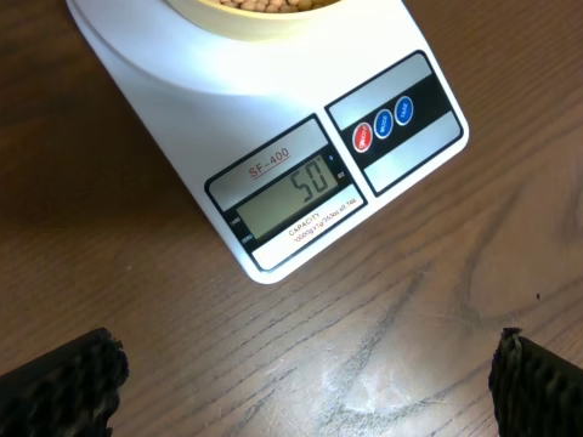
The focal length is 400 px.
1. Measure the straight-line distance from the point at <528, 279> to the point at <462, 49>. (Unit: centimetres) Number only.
15.1
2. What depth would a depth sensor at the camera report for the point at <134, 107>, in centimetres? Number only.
18.1
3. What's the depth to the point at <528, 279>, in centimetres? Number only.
24.0
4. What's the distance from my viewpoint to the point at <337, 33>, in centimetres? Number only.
19.7
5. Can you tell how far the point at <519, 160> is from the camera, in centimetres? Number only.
24.3
